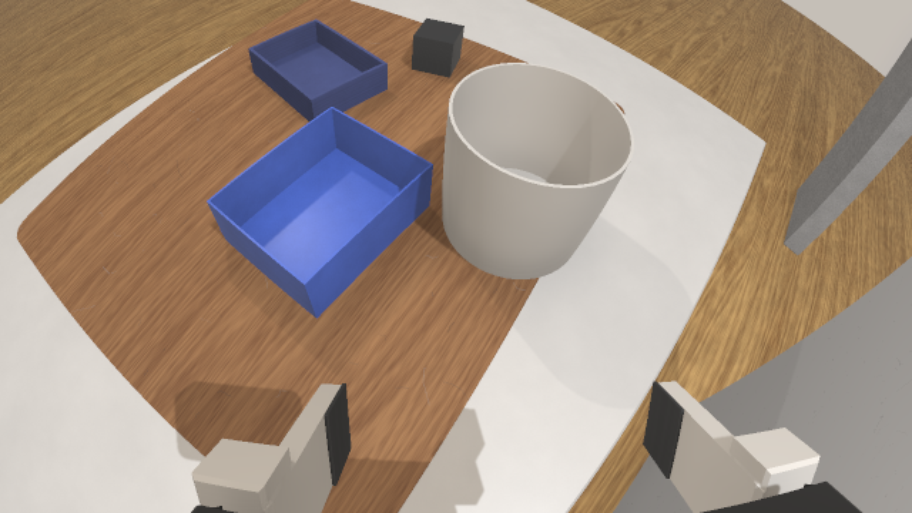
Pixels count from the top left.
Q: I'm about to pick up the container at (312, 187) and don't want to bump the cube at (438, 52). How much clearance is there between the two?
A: 134 millimetres
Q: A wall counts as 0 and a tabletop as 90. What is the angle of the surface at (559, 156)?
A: 3 degrees
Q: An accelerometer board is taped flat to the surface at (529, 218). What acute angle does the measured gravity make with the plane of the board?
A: 1 degree
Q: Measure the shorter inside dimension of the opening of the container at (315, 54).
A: 77 millimetres
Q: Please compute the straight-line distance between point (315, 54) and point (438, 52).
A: 134 millimetres
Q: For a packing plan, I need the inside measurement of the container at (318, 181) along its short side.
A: 97 millimetres
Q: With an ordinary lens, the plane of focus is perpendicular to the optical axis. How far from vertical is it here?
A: 57 degrees
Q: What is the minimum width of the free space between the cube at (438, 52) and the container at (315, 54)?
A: 41 millimetres
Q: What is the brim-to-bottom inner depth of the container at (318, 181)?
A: 44 millimetres
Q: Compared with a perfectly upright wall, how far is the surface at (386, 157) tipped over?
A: 0 degrees
